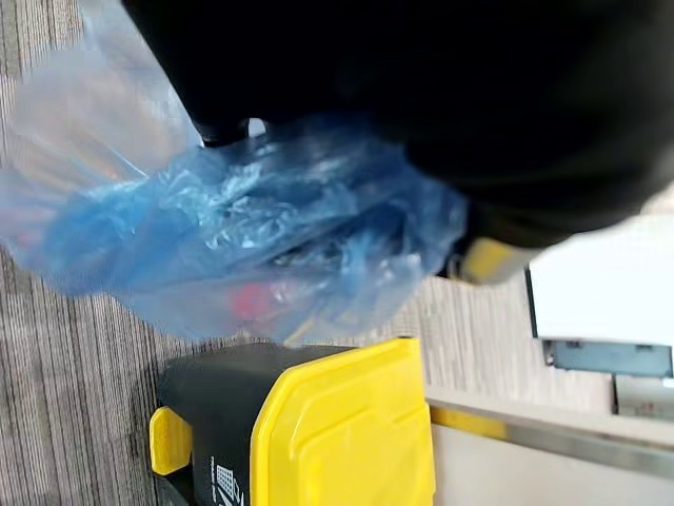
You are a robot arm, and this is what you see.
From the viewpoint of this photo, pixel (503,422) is 53cm away.
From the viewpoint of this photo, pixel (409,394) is 49cm away.
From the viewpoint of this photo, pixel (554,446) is 50cm away.
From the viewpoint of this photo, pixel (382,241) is 10cm away.
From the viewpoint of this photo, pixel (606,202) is 6cm away.
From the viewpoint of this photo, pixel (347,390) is 39cm away.
